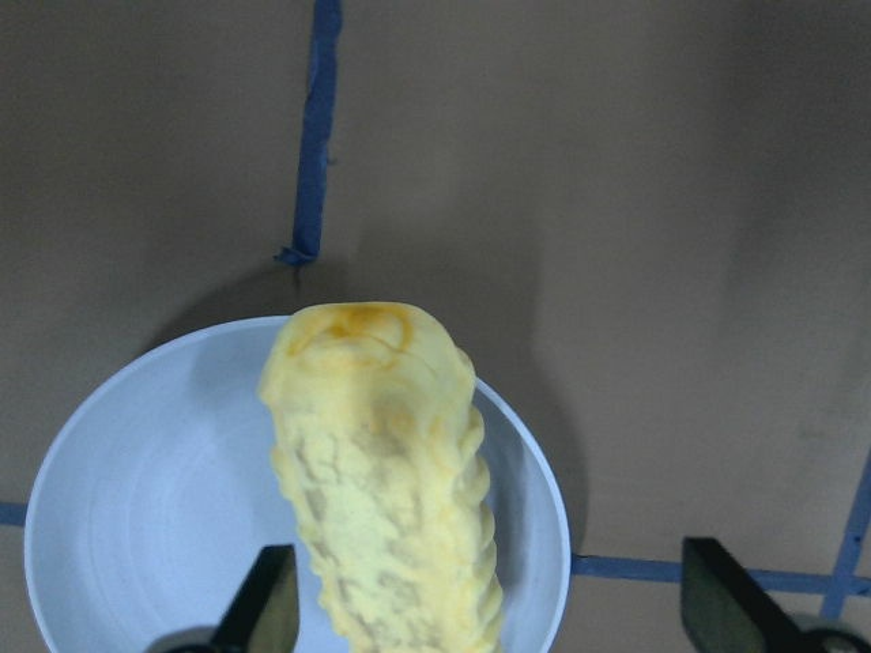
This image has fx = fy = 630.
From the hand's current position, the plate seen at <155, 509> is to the left.
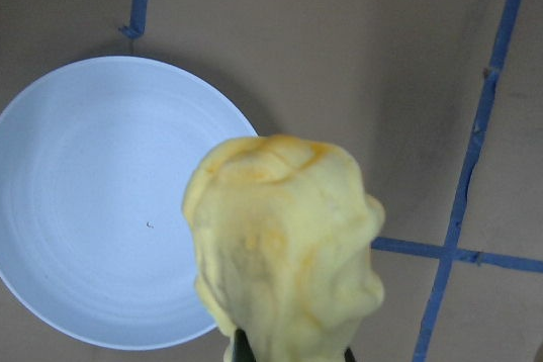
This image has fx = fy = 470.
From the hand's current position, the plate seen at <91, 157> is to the left.
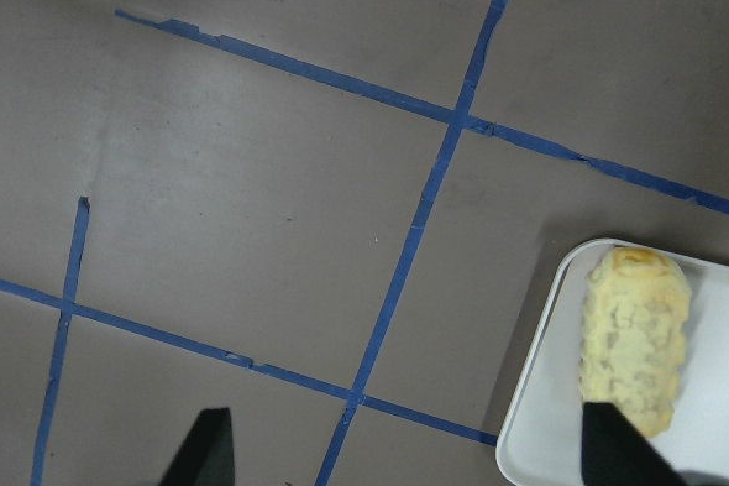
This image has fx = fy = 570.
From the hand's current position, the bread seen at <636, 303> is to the right.
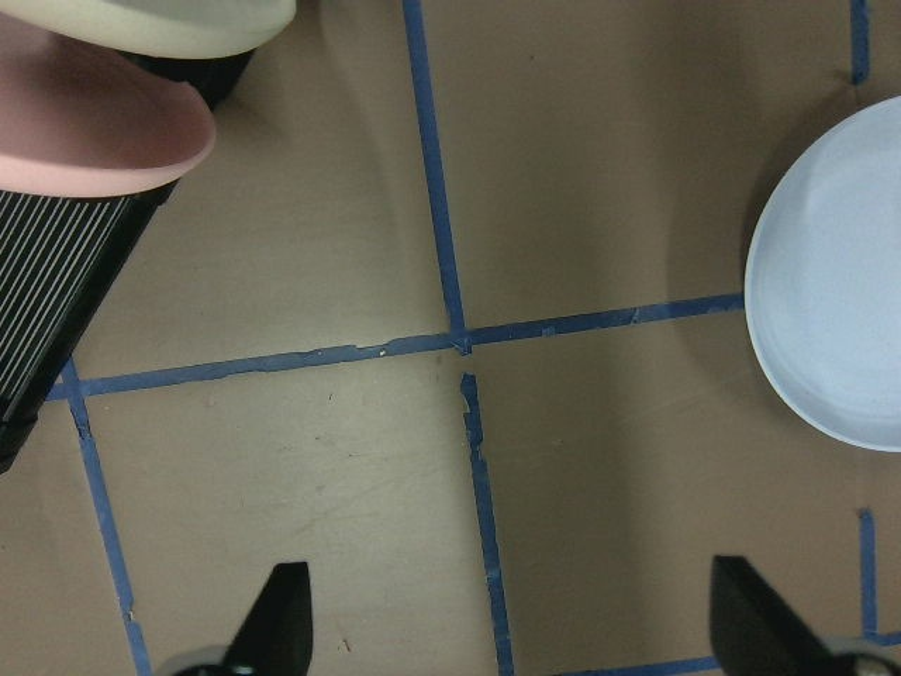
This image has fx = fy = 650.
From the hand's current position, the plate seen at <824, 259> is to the right.
